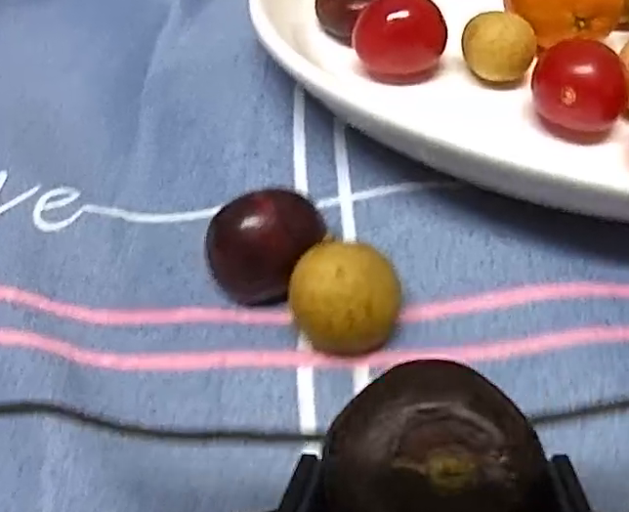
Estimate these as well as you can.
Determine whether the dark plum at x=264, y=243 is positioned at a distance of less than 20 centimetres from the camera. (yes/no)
yes
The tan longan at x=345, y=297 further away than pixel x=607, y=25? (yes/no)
no
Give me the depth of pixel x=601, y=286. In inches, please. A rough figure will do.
It's about 6 inches away.
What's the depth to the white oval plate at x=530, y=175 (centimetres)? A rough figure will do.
The white oval plate at x=530, y=175 sits about 13 centimetres away.
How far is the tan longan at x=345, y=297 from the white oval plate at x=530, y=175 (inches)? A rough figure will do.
My estimate is 2 inches.
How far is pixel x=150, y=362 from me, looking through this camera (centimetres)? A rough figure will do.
That's 15 centimetres.
